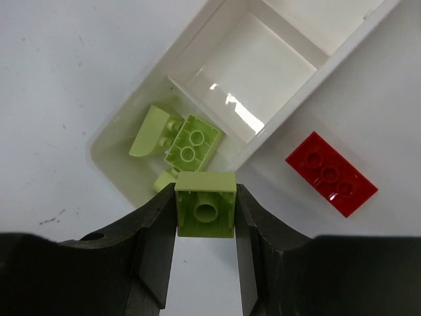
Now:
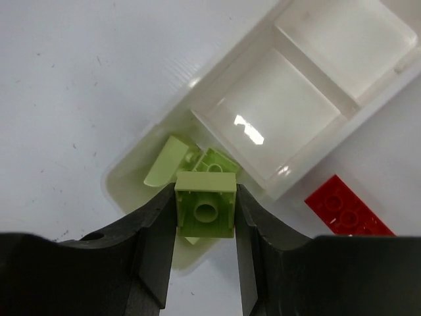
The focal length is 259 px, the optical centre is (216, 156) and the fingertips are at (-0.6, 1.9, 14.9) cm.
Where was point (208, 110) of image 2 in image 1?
[188, 79]
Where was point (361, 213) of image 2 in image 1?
[342, 168]
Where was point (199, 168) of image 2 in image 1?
[182, 135]
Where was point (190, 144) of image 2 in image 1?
[171, 112]
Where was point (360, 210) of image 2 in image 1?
[341, 165]
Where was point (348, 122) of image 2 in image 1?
[318, 72]
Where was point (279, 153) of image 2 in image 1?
[259, 116]
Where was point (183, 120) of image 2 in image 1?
[162, 89]
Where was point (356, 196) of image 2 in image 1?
[336, 151]
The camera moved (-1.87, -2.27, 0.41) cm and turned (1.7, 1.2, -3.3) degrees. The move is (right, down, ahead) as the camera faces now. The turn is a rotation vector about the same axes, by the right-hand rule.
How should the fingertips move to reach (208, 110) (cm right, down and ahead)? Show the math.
Same point in image 1: (188, 79)
Lens distortion: small
Without the rotation = (188, 79) rotated by (-1.7, -1.2, 3.3) degrees = (187, 85)
Disparity in y = 85 - 110 = -25 px
Pixels from centre = 85 - 156 = -71 px
Depth = (focal length × move down - pixels from centre × move ahead) / disparity = (259 × (-2.27) - (-71) × 0.41) / (-25) = (-587.93 - (-29.11)) / (-25) = -558.82 / (-25) = 22.4 cm
Right of the camera = (x - centre x) × depth / focal length = (208 - 216) × 22.4 / 259 = -0.7 cm
Down from the camera = (y - centre y) × depth / focal length = (110 - 156) × 22.4 / 259 = -4.0 cm
Offset = (right, down, depth) - fingertips = (-0.7, -4.0, 22.4) - (-0.6, 1.9, 14.9) = (-0.1, -5.9, 7.5) cm
Is that point where the fingertips would close? no
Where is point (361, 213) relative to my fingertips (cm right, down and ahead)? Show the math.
Same point in image 1: (342, 168)
Lens distortion: small
Without the rotation = (342, 168) rotated by (-1.7, -1.2, 3.3) degrees = (335, 183)
Disparity in y = 183 - 213 = -30 px
Pixels from centre = 183 - 156 = 27 px
Depth = (focal length × move down - pixels from centre × move ahead) / disparity = (259 × (-2.27) - 27 × 0.41) / (-30) = (-587.93 - 11.07) / (-30) = -599 / (-30) = 20.0 cm
Right of the camera ≈ 11.4 cm
Down from the camera ≈ 4.5 cm
Offset = (right, down, depth) - fingertips = (11.4, 4.5, 20.0) - (-0.6, 1.9, 14.9) = (12.0, 2.6, 5.1) cm
Is that point where the fingertips would close? no
